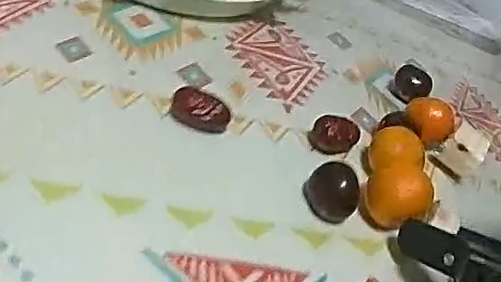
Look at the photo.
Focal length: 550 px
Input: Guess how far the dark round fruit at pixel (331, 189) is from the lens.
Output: Approximately 25.8cm.
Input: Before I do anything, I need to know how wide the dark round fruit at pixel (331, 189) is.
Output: About 2.8cm.
